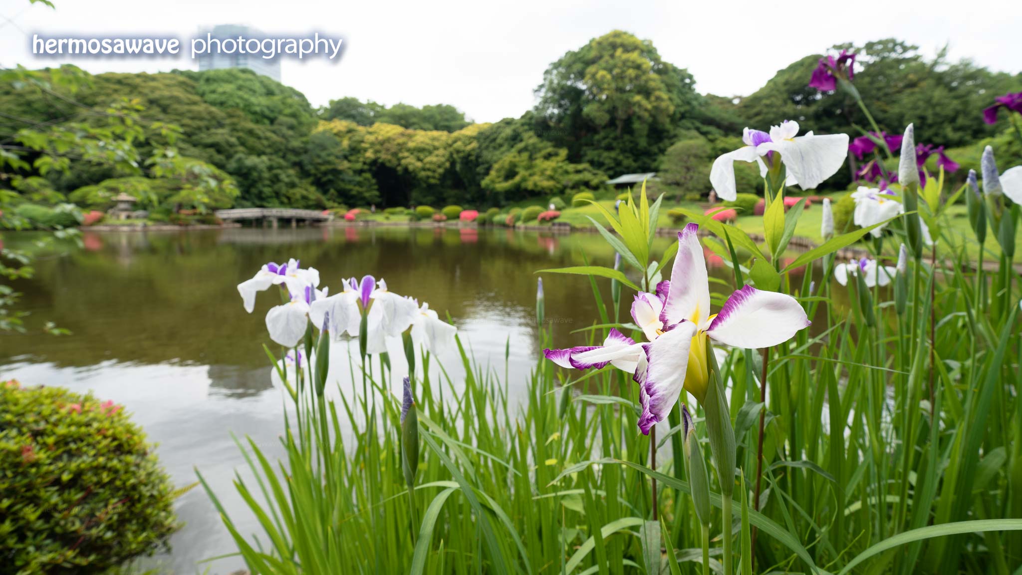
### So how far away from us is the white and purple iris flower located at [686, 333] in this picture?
0.341 m

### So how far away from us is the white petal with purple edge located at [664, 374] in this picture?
0.341 m

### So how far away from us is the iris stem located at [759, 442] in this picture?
0.412 m

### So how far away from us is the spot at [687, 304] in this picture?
0.348 m

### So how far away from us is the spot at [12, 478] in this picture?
0.601 m

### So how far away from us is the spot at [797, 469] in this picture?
0.468 m

